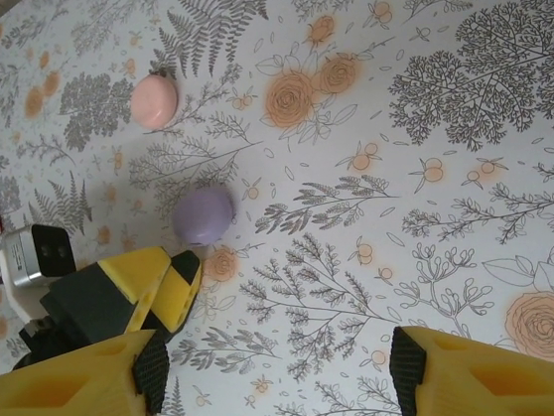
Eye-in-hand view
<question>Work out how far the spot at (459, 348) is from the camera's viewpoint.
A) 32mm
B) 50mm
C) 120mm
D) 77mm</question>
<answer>D</answer>
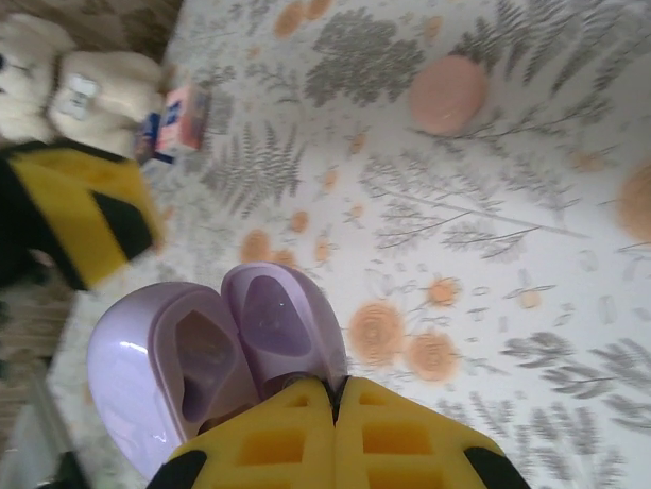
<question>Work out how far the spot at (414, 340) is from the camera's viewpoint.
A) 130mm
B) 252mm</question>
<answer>B</answer>
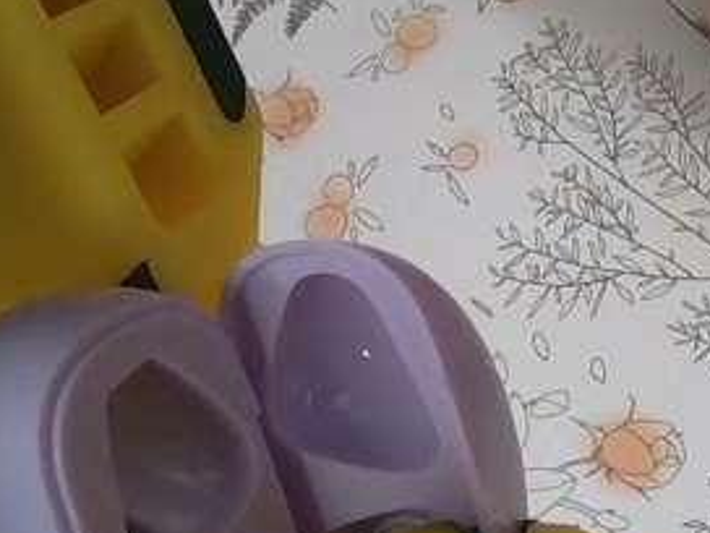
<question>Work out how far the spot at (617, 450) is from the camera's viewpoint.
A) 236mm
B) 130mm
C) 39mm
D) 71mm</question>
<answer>A</answer>
